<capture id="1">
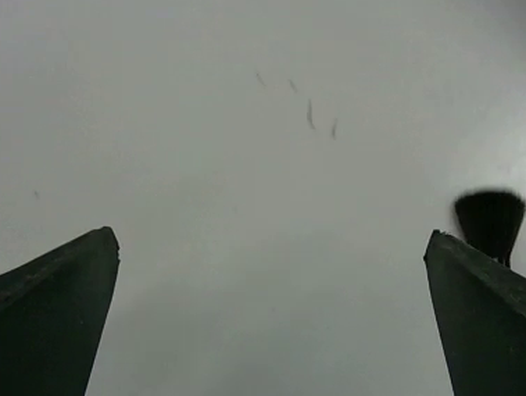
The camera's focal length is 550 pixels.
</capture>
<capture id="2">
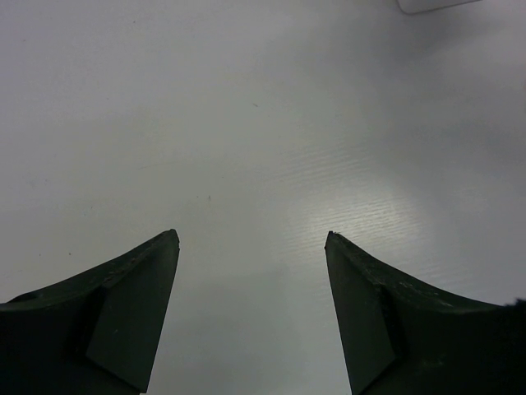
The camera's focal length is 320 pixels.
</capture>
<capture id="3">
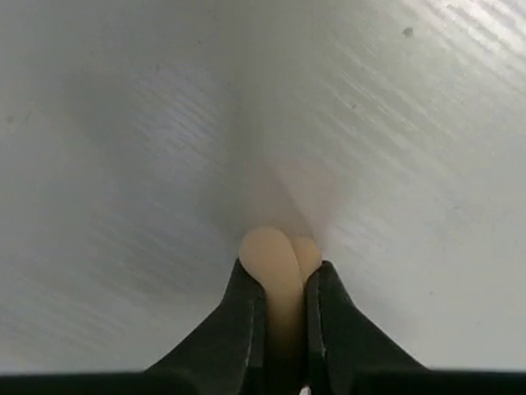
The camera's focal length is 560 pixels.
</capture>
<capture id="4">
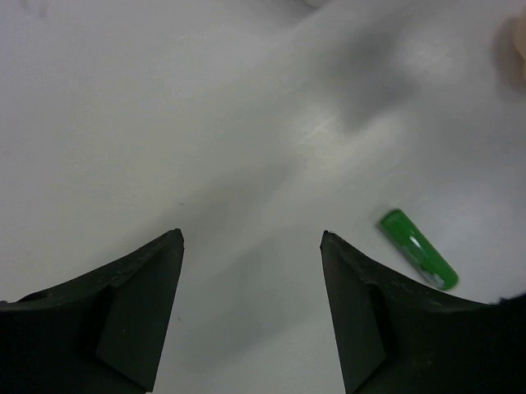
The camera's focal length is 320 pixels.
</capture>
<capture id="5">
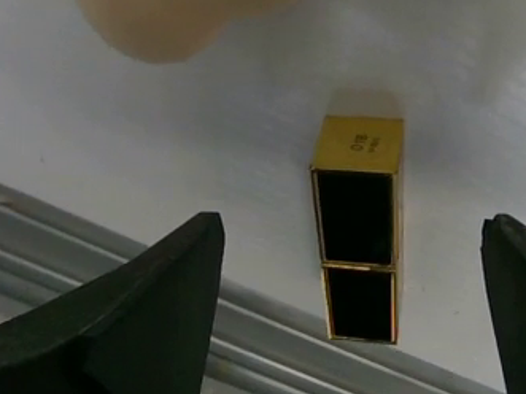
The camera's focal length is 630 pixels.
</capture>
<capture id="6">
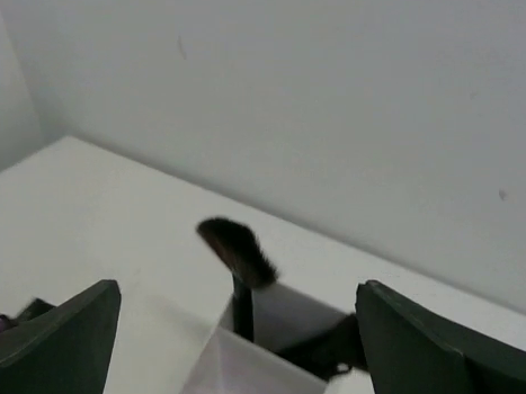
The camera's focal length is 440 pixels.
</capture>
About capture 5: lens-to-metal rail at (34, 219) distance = 240 millimetres
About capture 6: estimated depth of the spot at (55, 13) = 652 millimetres
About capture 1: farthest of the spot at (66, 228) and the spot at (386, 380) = the spot at (66, 228)
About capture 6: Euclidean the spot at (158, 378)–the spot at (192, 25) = 394 millimetres
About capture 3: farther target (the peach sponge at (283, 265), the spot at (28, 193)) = the spot at (28, 193)
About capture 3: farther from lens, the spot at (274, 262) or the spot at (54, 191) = the spot at (54, 191)
